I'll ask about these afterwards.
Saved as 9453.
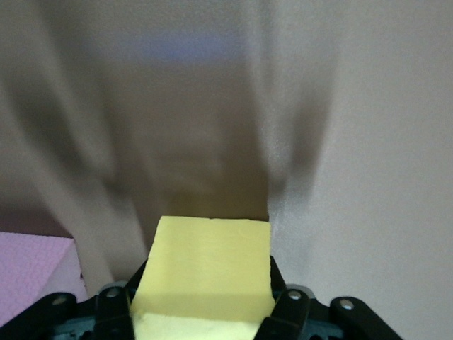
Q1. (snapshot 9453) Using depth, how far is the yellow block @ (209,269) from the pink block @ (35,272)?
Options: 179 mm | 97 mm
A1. 97 mm

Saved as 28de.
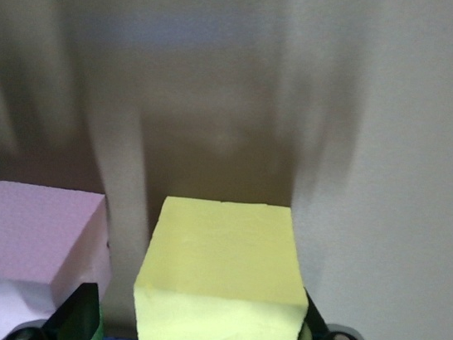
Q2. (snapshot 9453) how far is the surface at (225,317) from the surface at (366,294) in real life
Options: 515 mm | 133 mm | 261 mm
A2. 133 mm

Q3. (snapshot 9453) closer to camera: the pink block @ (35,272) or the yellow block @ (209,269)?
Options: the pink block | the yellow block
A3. the yellow block

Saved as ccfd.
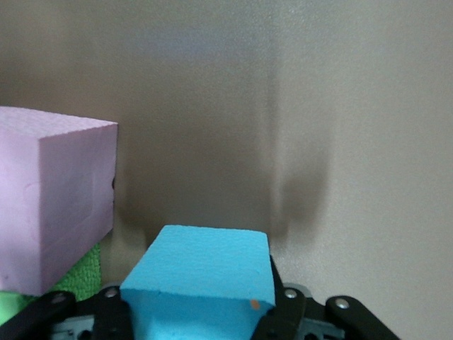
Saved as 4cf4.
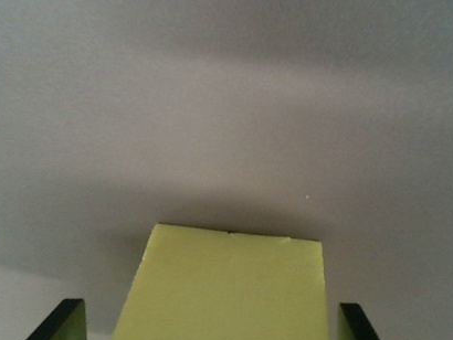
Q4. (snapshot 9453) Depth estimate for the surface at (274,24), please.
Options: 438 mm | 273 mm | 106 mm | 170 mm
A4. 106 mm

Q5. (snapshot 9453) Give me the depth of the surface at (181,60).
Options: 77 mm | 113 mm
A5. 113 mm

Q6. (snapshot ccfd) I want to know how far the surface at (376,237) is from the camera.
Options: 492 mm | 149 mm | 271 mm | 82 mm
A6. 149 mm

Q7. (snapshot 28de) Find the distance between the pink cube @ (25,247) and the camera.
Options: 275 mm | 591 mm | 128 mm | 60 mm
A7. 128 mm

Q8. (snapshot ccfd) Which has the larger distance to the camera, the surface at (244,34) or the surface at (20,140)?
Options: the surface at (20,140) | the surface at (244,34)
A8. the surface at (244,34)

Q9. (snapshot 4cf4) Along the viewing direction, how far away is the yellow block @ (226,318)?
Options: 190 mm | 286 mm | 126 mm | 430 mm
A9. 126 mm

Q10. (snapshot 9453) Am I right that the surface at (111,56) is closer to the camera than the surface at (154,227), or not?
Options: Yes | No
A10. Yes

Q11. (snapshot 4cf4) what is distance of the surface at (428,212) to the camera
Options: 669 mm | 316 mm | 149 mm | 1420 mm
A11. 149 mm

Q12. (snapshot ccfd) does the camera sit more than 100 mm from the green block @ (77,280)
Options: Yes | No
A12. Yes

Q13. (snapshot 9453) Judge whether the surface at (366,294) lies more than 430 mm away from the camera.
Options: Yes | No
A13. No

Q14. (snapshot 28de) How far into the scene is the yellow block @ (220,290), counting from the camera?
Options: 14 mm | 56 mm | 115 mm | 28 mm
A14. 115 mm

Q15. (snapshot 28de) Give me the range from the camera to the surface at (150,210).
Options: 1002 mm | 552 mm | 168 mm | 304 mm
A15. 168 mm

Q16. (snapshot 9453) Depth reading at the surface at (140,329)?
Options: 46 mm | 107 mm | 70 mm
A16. 107 mm

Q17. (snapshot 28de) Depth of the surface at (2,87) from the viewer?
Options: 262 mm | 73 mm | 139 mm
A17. 139 mm

